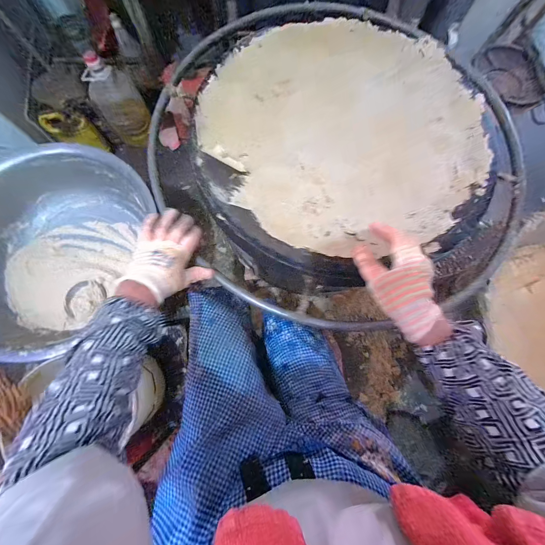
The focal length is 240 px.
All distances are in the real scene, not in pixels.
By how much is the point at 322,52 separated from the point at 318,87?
105 mm

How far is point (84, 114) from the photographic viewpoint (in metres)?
0.971

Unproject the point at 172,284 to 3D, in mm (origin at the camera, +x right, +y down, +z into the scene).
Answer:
(-160, 19, 386)

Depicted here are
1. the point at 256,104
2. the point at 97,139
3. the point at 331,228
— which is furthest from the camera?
the point at 97,139

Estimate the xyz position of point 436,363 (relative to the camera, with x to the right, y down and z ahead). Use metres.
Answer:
(0.196, 0.109, 0.287)

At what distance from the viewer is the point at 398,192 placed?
1.549 ft

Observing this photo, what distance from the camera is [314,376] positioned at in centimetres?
45.9

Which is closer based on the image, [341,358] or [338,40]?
[338,40]

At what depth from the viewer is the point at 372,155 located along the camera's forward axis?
1.600 feet

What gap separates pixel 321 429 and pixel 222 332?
26.9cm

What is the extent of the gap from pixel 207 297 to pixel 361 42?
0.716 metres

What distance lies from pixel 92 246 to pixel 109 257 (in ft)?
0.229

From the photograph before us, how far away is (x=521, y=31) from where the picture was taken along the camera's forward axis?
1008 millimetres

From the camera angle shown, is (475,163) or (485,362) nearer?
(485,362)

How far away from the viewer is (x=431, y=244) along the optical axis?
0.446 meters

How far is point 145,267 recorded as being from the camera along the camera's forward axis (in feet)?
1.217

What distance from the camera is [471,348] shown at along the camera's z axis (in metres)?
0.273

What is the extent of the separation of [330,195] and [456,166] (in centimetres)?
27.9

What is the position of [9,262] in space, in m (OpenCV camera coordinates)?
(-0.757, -0.028, 0.693)

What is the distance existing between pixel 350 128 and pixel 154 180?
1.420ft

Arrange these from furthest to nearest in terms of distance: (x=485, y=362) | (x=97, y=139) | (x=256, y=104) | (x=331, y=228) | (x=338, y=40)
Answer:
(x=97, y=139)
(x=338, y=40)
(x=256, y=104)
(x=331, y=228)
(x=485, y=362)

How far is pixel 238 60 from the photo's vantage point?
0.535 metres

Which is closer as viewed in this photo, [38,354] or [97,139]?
[38,354]
